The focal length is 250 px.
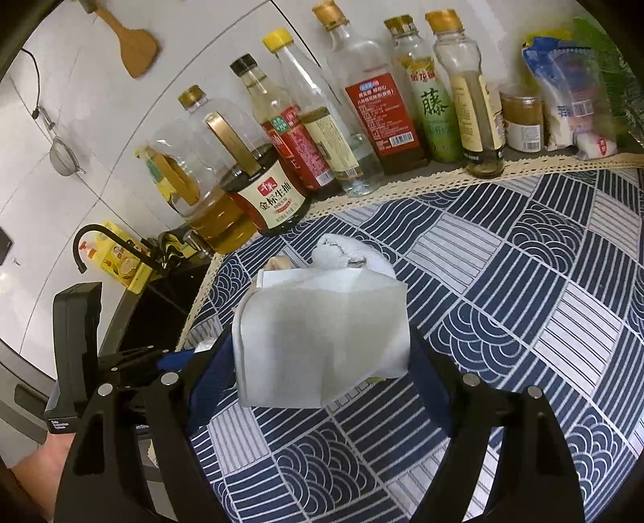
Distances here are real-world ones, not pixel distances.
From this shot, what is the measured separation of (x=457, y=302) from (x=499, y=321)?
4.2cm

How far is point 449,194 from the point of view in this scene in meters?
0.252

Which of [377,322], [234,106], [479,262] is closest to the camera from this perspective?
[377,322]

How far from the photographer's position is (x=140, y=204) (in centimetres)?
56.2

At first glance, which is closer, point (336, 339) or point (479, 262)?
point (336, 339)

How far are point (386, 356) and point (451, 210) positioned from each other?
0.670ft

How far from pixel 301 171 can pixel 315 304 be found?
0.896 ft

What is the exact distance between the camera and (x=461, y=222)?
0.223 m

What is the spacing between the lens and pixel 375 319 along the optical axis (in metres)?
0.108

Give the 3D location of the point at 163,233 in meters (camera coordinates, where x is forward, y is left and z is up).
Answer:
(0.543, 0.400, 0.088)

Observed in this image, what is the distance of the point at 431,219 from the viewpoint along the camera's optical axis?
0.809 feet

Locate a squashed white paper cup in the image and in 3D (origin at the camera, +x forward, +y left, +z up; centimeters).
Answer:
(322, 334), at (11.0, -0.2, -3.1)

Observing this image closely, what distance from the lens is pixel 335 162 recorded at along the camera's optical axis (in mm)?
293

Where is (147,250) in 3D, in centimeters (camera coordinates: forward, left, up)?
(62.9, 52.6, 5.0)

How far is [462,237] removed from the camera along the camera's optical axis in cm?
21.3

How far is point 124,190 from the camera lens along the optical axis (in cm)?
52.3

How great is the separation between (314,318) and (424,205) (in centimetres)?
21.8

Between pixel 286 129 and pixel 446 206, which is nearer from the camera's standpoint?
pixel 446 206
